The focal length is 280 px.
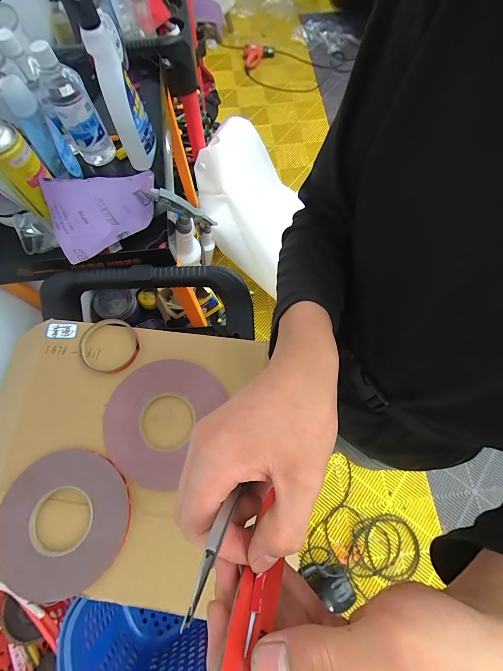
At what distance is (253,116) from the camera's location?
5.970 ft

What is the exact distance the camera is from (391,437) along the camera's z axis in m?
0.334

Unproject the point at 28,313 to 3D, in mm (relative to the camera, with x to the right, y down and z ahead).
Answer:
(-490, -46, 623)

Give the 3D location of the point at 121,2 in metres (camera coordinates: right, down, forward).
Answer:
(-0.246, -0.627, 0.563)

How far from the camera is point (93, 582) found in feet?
1.095

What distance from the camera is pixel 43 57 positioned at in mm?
416

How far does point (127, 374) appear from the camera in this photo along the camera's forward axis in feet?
1.409

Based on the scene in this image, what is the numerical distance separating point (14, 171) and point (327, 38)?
2.353m

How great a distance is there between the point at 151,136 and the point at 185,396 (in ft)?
1.684

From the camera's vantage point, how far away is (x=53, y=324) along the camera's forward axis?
45.2 centimetres

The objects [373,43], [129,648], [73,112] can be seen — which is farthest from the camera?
[73,112]

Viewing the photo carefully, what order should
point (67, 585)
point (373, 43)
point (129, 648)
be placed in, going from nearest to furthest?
point (373, 43), point (67, 585), point (129, 648)

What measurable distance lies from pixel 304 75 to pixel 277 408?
2470 mm

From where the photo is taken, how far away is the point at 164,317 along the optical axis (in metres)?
0.927

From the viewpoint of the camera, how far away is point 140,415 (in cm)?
41.0

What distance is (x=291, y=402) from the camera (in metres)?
0.167

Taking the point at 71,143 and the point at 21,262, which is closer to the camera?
the point at 21,262

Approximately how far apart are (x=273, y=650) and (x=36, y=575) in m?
0.384

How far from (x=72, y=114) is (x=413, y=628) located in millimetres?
716

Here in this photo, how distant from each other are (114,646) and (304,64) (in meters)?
2.708

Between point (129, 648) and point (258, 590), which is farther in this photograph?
point (129, 648)

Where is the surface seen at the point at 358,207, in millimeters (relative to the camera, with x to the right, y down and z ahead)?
(92, -109, 250)

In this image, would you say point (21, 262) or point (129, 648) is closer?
point (129, 648)
